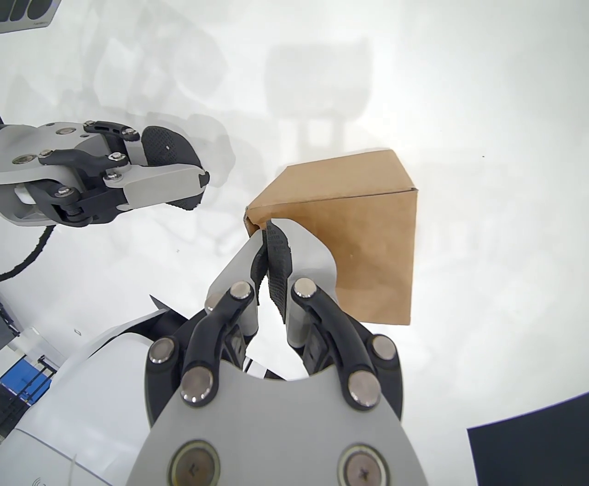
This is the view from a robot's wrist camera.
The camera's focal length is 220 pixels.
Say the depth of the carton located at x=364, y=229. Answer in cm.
10.3 cm

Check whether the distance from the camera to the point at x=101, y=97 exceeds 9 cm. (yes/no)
Yes

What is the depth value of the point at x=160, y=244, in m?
0.279 m

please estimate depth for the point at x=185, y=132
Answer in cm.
19.4 cm

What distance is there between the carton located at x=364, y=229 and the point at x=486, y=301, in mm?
190 mm

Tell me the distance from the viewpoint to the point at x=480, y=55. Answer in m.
0.115 m

